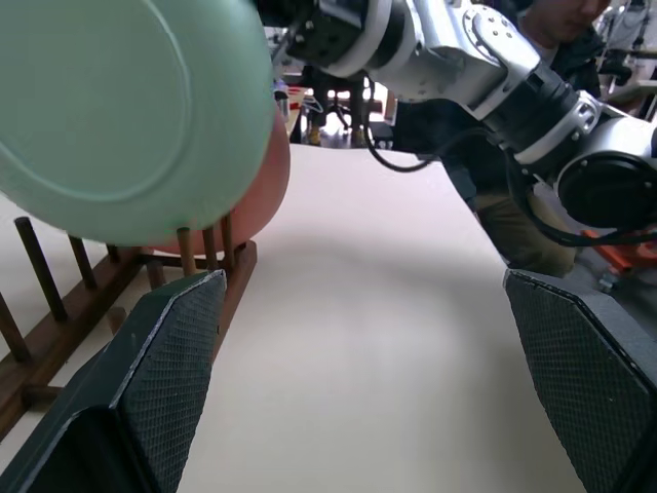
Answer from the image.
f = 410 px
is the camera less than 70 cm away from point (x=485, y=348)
yep

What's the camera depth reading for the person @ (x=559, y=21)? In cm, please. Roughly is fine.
92

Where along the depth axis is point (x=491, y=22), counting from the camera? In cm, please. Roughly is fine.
29

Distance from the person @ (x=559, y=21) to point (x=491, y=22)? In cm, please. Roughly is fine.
84

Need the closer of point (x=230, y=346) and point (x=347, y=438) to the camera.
point (x=347, y=438)

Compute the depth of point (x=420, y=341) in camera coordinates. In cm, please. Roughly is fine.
30

